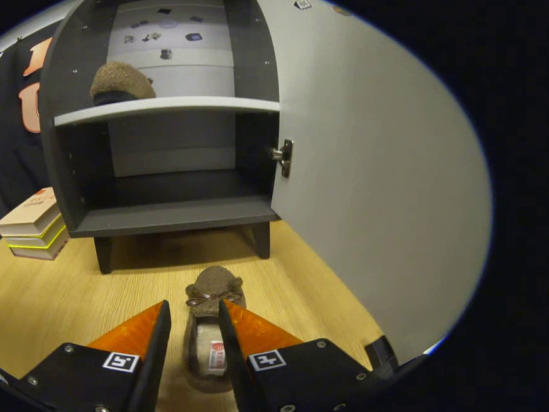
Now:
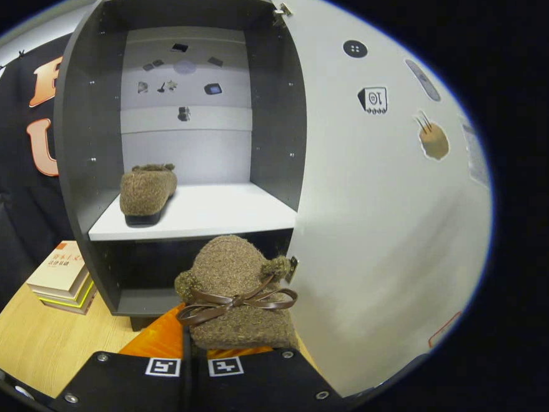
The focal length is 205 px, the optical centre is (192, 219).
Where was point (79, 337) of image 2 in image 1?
[40, 284]
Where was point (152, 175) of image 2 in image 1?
[124, 64]
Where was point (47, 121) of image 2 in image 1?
[38, 84]
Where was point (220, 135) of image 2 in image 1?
[202, 69]
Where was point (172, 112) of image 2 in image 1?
[155, 53]
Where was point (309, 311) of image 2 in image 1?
[323, 204]
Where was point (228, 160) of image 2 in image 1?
[212, 88]
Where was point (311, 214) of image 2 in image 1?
[294, 92]
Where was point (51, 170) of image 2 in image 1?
[37, 126]
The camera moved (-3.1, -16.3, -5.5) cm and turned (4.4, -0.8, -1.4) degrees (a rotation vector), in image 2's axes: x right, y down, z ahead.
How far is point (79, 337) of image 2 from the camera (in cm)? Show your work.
Same point in image 1: (40, 284)
Lens distortion: too large to triangulate
Depth ≈ 35.8 cm
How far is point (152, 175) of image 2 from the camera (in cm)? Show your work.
Same point in image 1: (124, 64)
Lens distortion: too large to triangulate
Depth ≈ 26.3 cm
